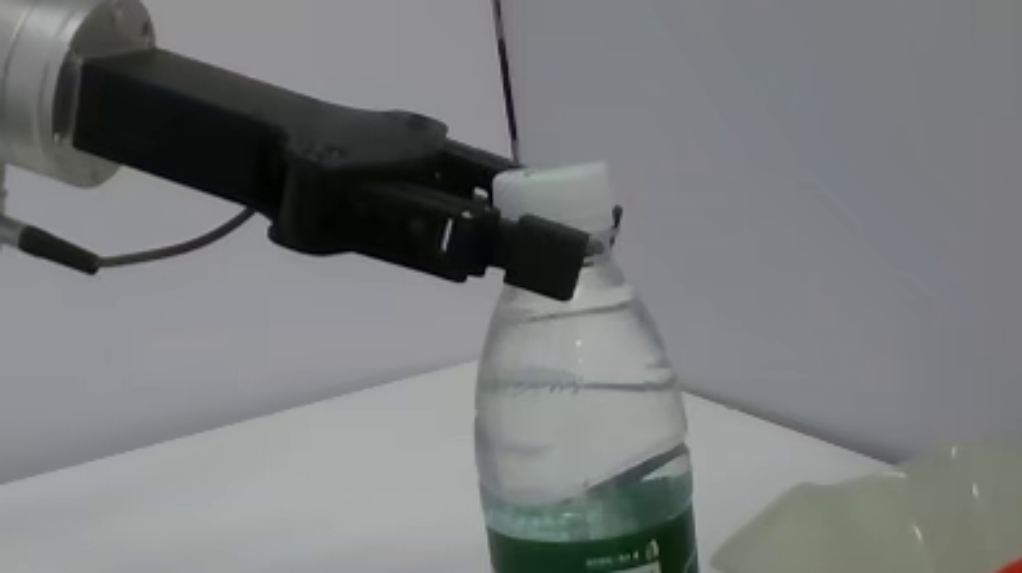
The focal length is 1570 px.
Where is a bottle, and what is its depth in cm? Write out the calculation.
Location: (584, 462)
Opposite edges: (484, 497), (690, 476)
Span in pixels = sqrt((690 - 484)**2 + (497 - 476)**2) = 207 px
Actual span ~ 5.8 cm
Distance from the camera = focal length * actual span / span in pixels = 1570 * 5.8 / 207 = 44.0 cm
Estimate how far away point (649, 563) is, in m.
0.428
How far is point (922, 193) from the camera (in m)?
0.642
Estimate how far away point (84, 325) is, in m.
0.868
